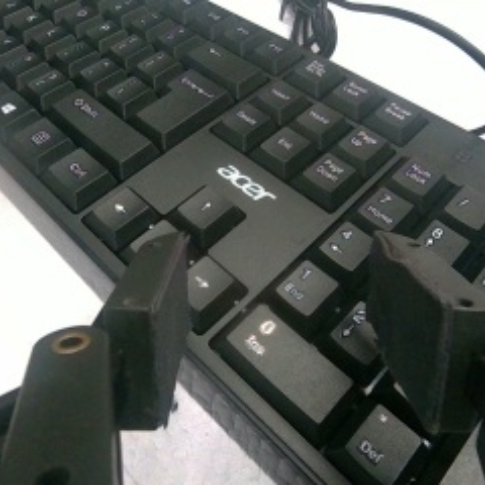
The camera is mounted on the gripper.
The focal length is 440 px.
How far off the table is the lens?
Approx. 12.6 centimeters.

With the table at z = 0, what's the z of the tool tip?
Approx. 3.0 centimeters.

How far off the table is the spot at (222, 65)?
Approx. 2.4 centimeters.

